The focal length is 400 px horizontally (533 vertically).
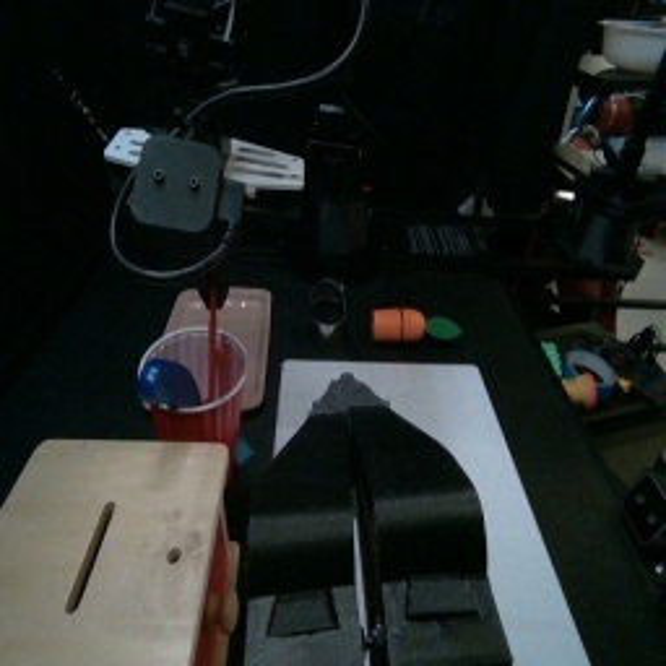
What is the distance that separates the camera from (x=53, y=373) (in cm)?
48.3

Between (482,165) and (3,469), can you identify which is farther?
(482,165)

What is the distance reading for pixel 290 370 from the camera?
49.7 centimetres

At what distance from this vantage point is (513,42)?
70.4 centimetres

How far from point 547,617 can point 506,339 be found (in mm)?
301

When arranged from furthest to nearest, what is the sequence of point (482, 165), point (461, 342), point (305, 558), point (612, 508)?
point (482, 165) → point (461, 342) → point (612, 508) → point (305, 558)

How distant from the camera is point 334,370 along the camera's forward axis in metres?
0.50

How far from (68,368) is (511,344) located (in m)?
0.57

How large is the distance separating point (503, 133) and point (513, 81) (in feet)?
0.23

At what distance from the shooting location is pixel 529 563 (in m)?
0.34

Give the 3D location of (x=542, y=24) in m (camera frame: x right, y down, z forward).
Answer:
(0.361, -0.405, 0.692)

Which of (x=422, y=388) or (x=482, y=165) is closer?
(x=422, y=388)

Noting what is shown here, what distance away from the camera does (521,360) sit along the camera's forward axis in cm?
52.6

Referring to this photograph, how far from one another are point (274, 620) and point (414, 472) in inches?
1.41

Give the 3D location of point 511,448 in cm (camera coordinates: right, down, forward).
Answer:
(18.9, 9.2, 42.8)

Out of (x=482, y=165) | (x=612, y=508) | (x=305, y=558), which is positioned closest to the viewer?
(x=305, y=558)

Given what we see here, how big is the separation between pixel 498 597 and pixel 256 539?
0.141 ft

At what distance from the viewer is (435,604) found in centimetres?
6.8

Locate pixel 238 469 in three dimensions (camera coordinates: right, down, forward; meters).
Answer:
(-0.097, 0.101, 0.398)

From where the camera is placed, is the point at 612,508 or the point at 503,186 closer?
the point at 612,508

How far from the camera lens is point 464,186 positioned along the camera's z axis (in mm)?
806

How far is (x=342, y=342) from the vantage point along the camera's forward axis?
542 mm

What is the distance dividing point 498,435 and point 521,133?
524mm
